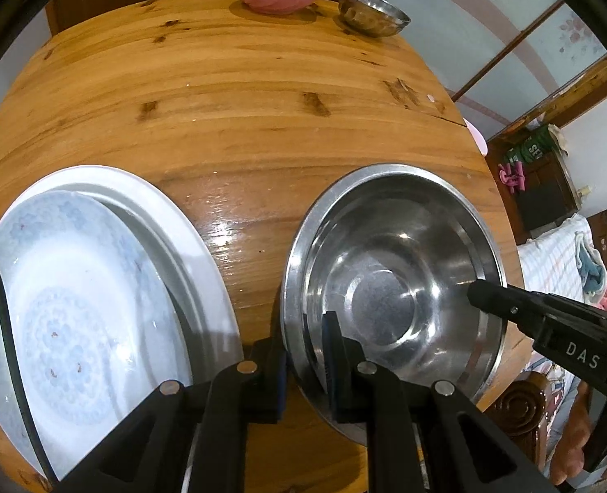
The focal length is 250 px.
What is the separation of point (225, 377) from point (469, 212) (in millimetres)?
160

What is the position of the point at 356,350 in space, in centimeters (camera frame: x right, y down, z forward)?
(2.0, 3.9, 8.8)

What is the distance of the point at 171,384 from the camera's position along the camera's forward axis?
6.3cm

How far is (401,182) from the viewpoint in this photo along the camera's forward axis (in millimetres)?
133

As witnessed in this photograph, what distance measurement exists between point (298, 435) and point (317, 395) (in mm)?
66

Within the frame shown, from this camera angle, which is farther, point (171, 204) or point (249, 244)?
point (249, 244)

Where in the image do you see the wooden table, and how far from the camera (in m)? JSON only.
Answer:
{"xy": [244, 100], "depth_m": 0.174}

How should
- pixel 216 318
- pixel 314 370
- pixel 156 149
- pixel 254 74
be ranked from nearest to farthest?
pixel 314 370 < pixel 216 318 < pixel 156 149 < pixel 254 74

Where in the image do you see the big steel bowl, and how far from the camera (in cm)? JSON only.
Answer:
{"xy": [392, 273], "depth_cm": 16.3}

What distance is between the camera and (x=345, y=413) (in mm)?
63

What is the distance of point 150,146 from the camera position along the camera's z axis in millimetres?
144

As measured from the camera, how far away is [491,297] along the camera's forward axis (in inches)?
4.91

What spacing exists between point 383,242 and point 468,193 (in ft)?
0.487

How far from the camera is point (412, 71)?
0.886 ft

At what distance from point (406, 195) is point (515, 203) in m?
2.169

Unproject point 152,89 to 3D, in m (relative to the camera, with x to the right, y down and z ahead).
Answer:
(-0.128, -0.135, 0.155)

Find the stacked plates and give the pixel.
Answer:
(84, 289)

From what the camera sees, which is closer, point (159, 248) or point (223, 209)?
point (159, 248)

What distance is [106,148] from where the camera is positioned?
133 millimetres

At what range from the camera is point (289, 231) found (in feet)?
0.510
